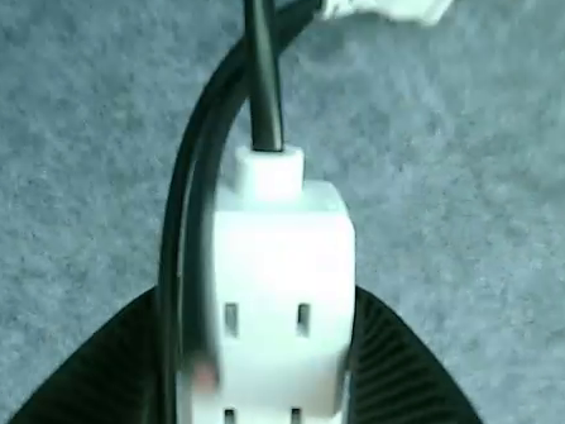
### How much distance separates the camera from the white outlet socket block located at 276,318 in centimeters? Just the number.
10.7

### Give the depth of the spot at 157,186 relative to the camera. Report lengths in centimeters. Just the number.
18.9

### Range to the spot at 445,138 in centimeters? Just the number.
17.6

### What's the depth to the spot at 37,157 in centimeters? Just the number.
18.5

### What distance is the spot at 282,251 from the camera at in centimeters? Just the number.
10.3

### The white outlet socket block located at 276,318 and the spot at 81,293: distance in centimeters? Just the number.
12.8

### At what distance from the camera does the spot at 468,374 appear in centimeters? Just the number.
22.4

### Need depth of the spot at 14,90 from the camera. Report lengths in centimeters. Just the number.
17.4

